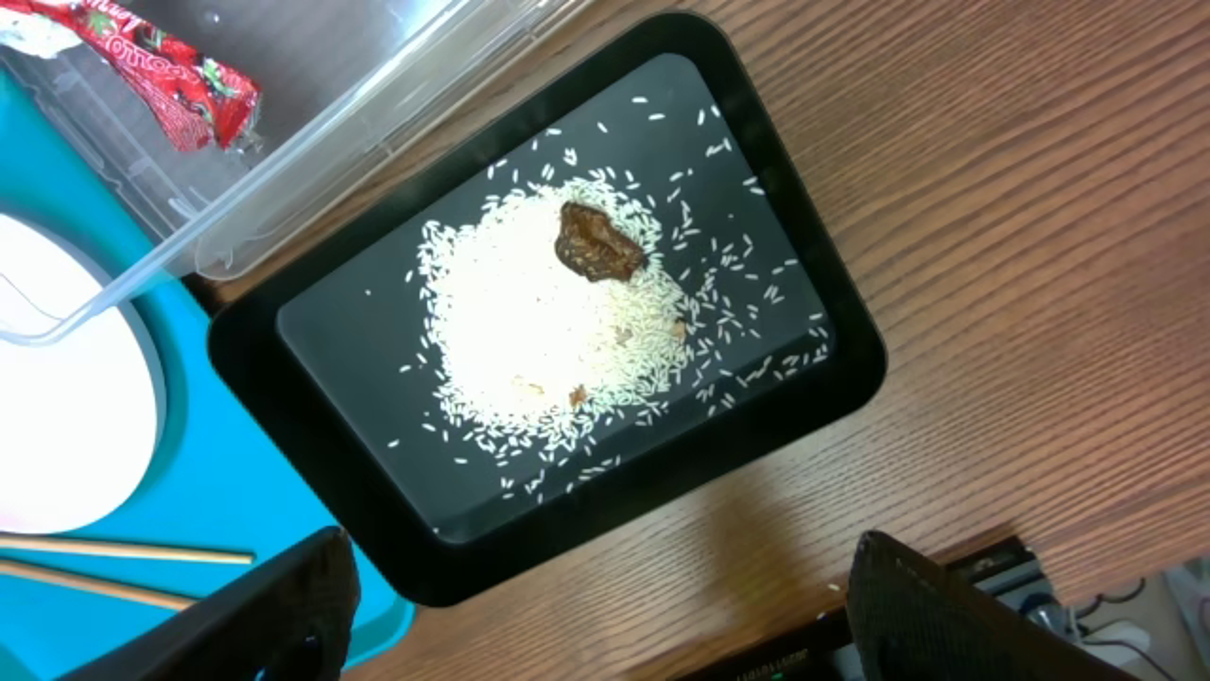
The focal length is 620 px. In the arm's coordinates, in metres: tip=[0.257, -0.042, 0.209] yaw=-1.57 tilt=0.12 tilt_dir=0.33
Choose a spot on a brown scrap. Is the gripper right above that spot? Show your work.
Brown scrap: pixel (598, 252)
Going straight down, the gripper lands at: (619, 278)
Gap right in the picture ≈ -0.010 m
Gap up in the picture ≈ 0.013 m
Picture right, in the arm's axes = (cos(yaw), sin(yaw)) = (cos(-1.57), sin(-1.57)) = (0.001, -1.000)
Picture up, in the arm's axes = (-sin(yaw), cos(yaw)) = (1.000, 0.001)
Move = gap right * picture right + gap up * picture up = -0.010 * (0.001, -1.000) + 0.013 * (1.000, 0.001) = (0.013, 0.010) m
Goal = tip + move = (0.257, -0.042) + (0.013, 0.010) = (0.270, -0.032) m
Distance to move = sqrt(0.013^2 + 0.010^2) = 0.016 m
Lined up (within 0.02 m)? 0.016 < 0.02, so yes
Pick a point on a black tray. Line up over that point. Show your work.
Black tray: pixel (312, 341)
Going straight down, the gripper lands at: (619, 278)
Gap right in the picture ≈ -0.161 m
Gap up in the picture ≈ -0.039 m
Picture right, in the arm's axes = (cos(yaw), sin(yaw)) = (cos(-1.57), sin(-1.57)) = (0.001, -1.000)
Picture up, in the arm's axes = (-sin(yaw), cos(yaw)) = (1.000, 0.001)
Move = gap right * picture right + gap up * picture up = -0.161 * (0.001, -1.000) + (-0.039) * (1.000, 0.001) = (-0.039, 0.161) m
Goal = tip + move = (0.257, -0.042) + (-0.039, 0.161) = (0.218, 0.119) m
Distance to move = sqrt((-0.039)^2 + 0.161^2) = 0.166 m
Lined up before moving (within 0.02 m)? 0.166 >= 0.02, so no
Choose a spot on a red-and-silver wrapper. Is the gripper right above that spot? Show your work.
Red-and-silver wrapper: pixel (199, 95)
Going straight down, the gripper lands at: (619, 278)
Gap right in the picture ≈ -0.167 m
Gap up in the picture ≈ 0.079 m
Picture right, in the arm's axes = (cos(yaw), sin(yaw)) = (cos(-1.57), sin(-1.57)) = (0.001, -1.000)
Picture up, in the arm's axes = (-sin(yaw), cos(yaw)) = (1.000, 0.001)
Move = gap right * picture right + gap up * picture up = -0.167 * (0.001, -1.000) + 0.079 * (1.000, 0.001) = (0.079, 0.167) m
Goal = tip + move = (0.257, -0.042) + (0.079, 0.167) = (0.336, 0.125) m
Distance to move = sqrt(0.079^2 + 0.167^2) = 0.185 m
Lined up (within 0.02 m)? 0.185 >= 0.02, so no
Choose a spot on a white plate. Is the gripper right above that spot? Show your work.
White plate: pixel (82, 386)
Going straight down, the gripper lands at: (619, 278)
Gap right in the picture ≈ -0.295 m
Gap up in the picture ≈ -0.067 m
Picture right, in the arm's axes = (cos(yaw), sin(yaw)) = (cos(-1.57), sin(-1.57)) = (0.001, -1.000)
Picture up, in the arm's axes = (-sin(yaw), cos(yaw)) = (1.000, 0.001)
Move = gap right * picture right + gap up * picture up = -0.295 * (0.001, -1.000) + (-0.067) * (1.000, 0.001) = (-0.067, 0.295) m
Goal = tip + move = (0.257, -0.042) + (-0.067, 0.295) = (0.190, 0.253) m
Distance to move = sqrt((-0.067)^2 + 0.295^2) = 0.303 m
Lined up (within 0.02 m)? 0.303 >= 0.02, so no
